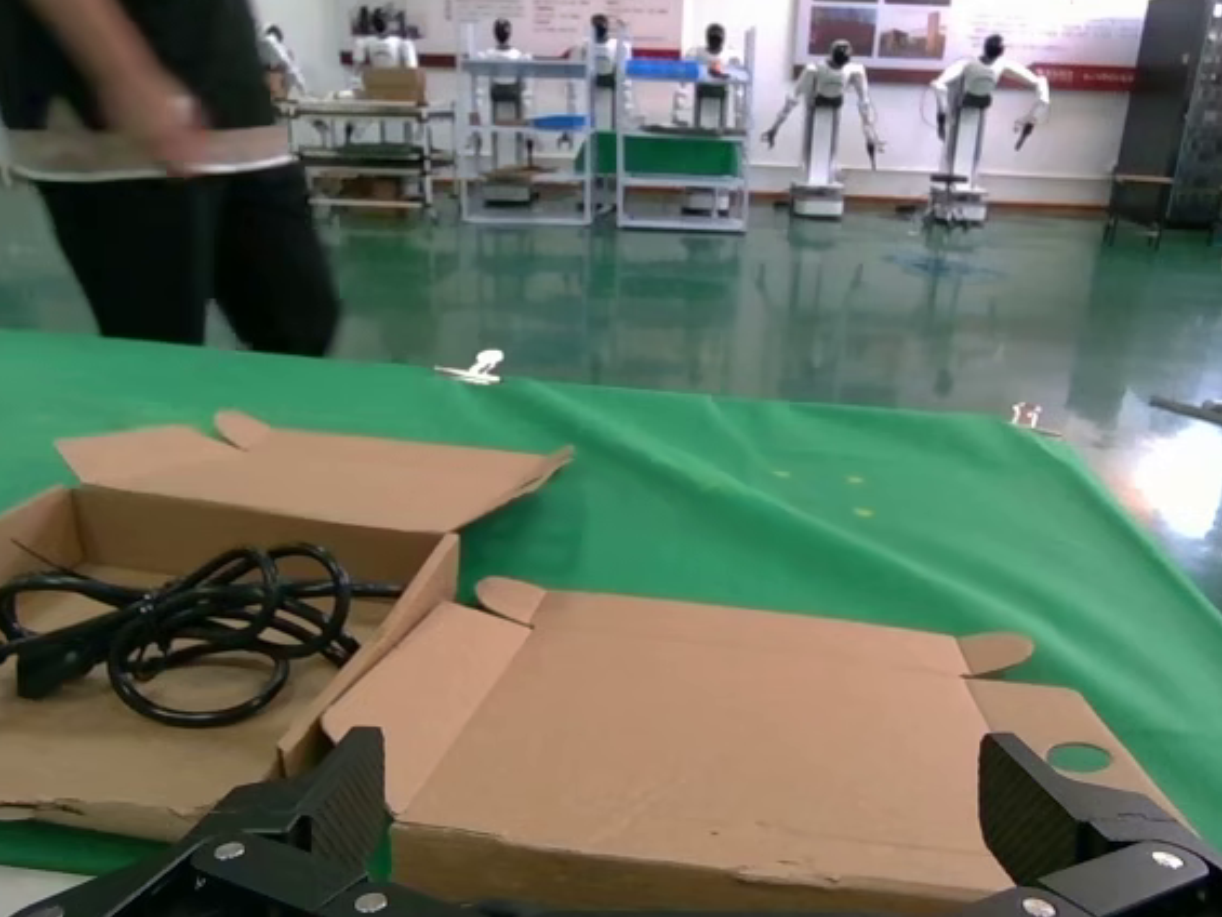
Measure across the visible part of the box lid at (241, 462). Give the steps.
Physical size ≈ 30.7 cm
Opposite edges: (61, 443), (526, 494)
Size in the image = √((526 − 61)² + (494 − 443)²) = 468 px
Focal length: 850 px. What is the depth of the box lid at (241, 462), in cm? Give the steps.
Distance = focal length × physical size ÷ size in the image = 850 × 30.7 ÷ 468 = 55.8 cm
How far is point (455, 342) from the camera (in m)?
3.585
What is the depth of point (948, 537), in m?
0.613
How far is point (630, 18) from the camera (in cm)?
591.2
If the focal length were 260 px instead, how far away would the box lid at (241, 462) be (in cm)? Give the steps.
Distance = focal length × physical size ÷ size in the image = 260 × 30.7 ÷ 468 = 17.1 cm
